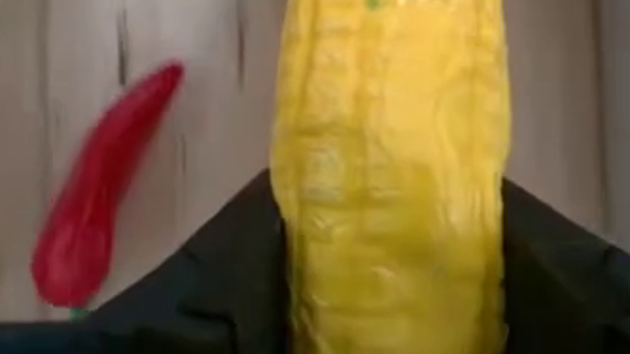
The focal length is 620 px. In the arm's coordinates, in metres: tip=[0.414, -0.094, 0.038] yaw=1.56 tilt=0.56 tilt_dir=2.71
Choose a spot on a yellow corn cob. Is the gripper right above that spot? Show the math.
Yellow corn cob: at (390, 70)
Where the gripper would land: (377, 196)
Error right in the picture: about -0.008 m, after correcting for the viewing angle (in raw pixels, the point is right of the landing spot)
Error up in the picture: about 0.017 m
Picture right, in the arm's axes = (cos(yaw), sin(yaw)) = (cos(1.56), sin(1.56)) = (0.011, 1.000)
Picture up, in the arm's axes = (-sin(yaw), cos(yaw)) = (-1.000, 0.011)
Move = error right * picture right + error up * picture up = -0.008 * (0.011, 1.000) + 0.017 * (-1.000, 0.011) = (-0.017, -0.008) m
New position = tip + move = (0.414, -0.094) + (-0.017, -0.008) = (0.397, -0.102) m
Length of the move = sqrt((-0.017)^2 + (-0.008)^2) = 0.019 m
Lined up (within 0.02 m)? 0.019 < 0.02, so yes
